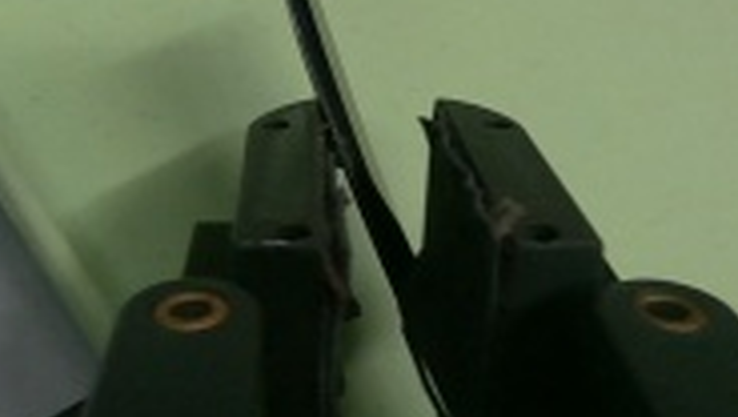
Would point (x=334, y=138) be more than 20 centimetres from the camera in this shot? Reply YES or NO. NO
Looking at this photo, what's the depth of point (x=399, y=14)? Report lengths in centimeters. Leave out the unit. 14.2
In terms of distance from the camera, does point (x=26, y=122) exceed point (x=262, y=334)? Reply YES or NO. YES
